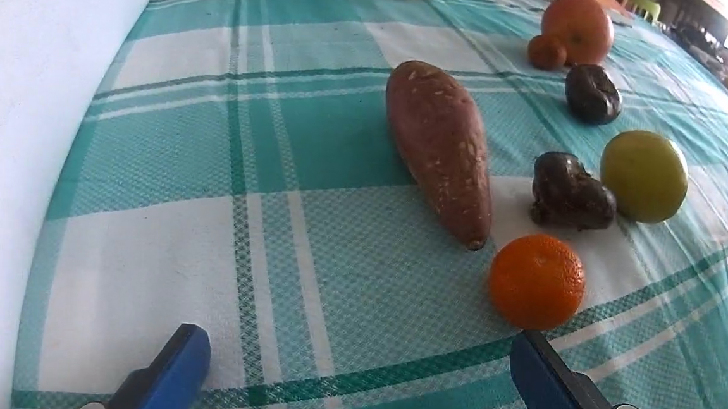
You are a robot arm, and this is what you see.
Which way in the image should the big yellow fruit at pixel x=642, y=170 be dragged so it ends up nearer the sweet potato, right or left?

left

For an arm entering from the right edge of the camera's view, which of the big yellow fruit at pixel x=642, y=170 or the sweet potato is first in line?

the big yellow fruit

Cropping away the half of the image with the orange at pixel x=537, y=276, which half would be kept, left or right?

left

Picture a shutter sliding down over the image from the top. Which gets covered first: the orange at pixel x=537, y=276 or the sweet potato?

the sweet potato

